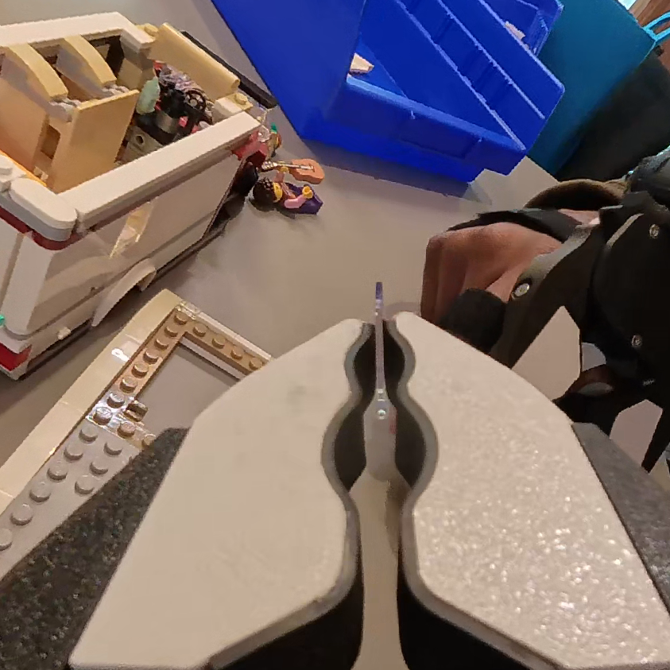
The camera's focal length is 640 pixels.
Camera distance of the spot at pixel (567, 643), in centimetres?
6.2 centimetres

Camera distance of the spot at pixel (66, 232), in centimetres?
16.3 centimetres

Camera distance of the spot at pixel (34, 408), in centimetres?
20.0 centimetres

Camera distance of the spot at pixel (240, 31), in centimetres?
47.4 centimetres

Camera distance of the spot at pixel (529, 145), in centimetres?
51.5 centimetres

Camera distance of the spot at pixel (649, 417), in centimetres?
25.4 centimetres

